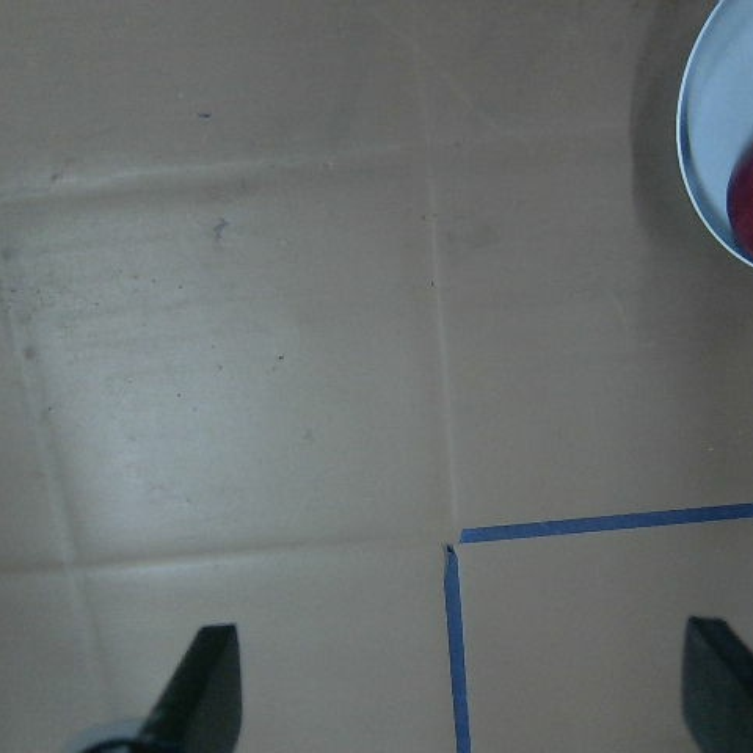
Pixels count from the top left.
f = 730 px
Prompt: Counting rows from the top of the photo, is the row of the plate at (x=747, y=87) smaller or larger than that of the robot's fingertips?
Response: smaller

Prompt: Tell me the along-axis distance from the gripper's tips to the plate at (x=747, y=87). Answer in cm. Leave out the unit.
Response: 25

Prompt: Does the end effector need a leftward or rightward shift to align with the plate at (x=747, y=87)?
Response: right

